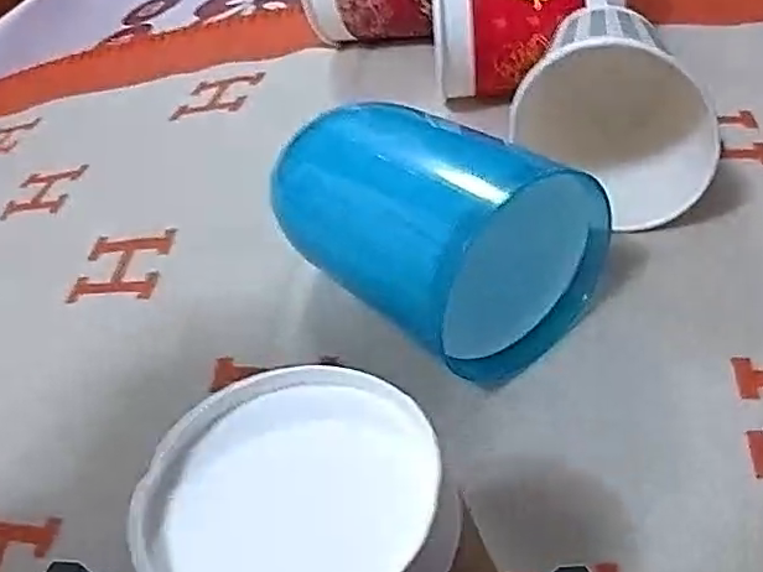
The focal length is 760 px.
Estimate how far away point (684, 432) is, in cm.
20.6
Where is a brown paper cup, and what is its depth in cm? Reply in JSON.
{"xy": [301, 533], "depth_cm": 12.2}
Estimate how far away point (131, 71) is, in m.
0.50
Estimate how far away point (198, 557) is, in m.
0.13
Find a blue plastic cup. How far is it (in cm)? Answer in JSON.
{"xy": [473, 242], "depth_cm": 19.6}
